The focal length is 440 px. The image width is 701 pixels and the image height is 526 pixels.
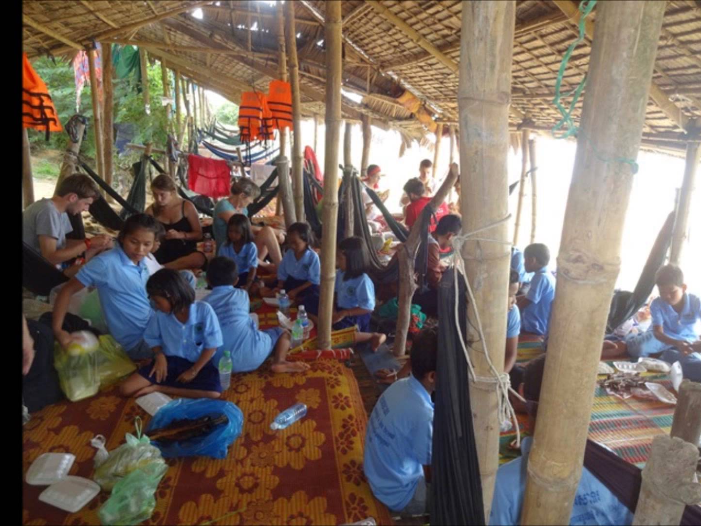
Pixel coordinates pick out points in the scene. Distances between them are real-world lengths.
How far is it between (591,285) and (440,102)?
5.90 metres

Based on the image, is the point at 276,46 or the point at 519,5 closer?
the point at 519,5

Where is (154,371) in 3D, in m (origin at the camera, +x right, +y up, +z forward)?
(-1.14, -0.63, 2.65)

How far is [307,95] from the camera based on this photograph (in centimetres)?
844

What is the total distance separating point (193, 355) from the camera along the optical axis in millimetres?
2680

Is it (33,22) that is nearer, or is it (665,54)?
(665,54)

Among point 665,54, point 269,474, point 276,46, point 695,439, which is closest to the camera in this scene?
point 695,439

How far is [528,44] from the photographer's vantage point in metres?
3.50

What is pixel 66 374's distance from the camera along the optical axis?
254 centimetres

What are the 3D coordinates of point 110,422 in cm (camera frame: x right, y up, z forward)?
(-125, -83, 239)

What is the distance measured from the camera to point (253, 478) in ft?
6.58

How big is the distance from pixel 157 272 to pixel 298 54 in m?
5.17

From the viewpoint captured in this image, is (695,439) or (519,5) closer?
(695,439)

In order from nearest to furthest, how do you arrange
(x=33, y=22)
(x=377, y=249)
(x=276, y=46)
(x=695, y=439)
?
1. (x=695, y=439)
2. (x=33, y=22)
3. (x=377, y=249)
4. (x=276, y=46)

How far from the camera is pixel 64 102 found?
43.7 feet

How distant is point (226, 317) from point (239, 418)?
30.2 inches

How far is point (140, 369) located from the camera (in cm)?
269

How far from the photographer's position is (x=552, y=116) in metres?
4.81

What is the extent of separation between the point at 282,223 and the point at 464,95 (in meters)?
6.04

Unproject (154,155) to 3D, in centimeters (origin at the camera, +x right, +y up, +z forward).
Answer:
(-446, 244, 1034)

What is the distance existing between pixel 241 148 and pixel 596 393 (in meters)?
11.2

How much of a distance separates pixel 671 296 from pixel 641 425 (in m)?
1.00

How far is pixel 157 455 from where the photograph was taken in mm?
1972
